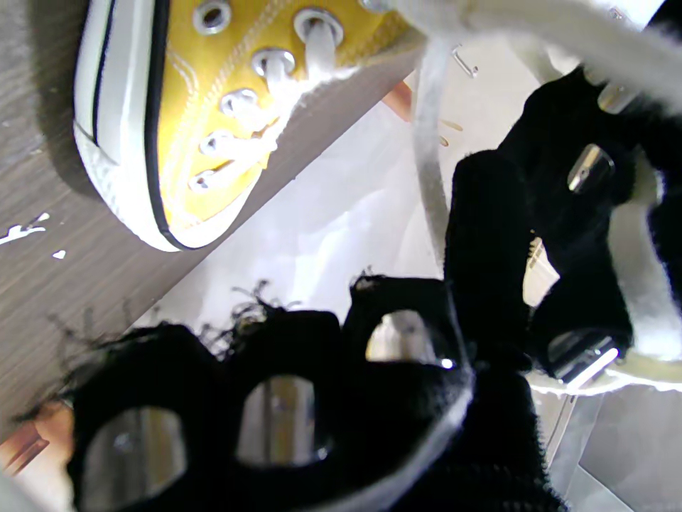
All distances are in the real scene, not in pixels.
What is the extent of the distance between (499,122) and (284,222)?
0.40 metres

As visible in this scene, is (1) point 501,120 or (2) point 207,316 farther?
(1) point 501,120

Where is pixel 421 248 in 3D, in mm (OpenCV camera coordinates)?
(118, -11, 572)

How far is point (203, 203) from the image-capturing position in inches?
5.54

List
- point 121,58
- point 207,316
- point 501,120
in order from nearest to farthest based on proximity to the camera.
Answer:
point 121,58 → point 207,316 → point 501,120

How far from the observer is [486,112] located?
2.102ft

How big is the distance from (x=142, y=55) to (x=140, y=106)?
13mm

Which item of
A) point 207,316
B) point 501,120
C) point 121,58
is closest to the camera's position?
point 121,58

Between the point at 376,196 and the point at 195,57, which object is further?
the point at 376,196

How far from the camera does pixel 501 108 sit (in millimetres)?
650

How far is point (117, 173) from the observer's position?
116mm

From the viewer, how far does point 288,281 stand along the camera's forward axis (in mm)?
511

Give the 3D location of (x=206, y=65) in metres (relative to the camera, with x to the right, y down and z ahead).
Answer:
(-0.034, -0.048, 0.097)

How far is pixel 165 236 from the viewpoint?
5.68 inches

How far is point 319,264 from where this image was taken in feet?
1.73

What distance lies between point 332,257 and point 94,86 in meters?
0.43

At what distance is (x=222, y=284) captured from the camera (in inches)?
18.80

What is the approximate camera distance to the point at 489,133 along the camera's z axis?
0.63 meters

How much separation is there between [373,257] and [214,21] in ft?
1.52

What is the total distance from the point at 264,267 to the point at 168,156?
0.40 metres

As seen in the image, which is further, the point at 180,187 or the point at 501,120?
the point at 501,120

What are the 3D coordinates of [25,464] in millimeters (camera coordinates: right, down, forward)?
(-292, 192, 349)

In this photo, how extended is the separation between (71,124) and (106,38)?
0.04m
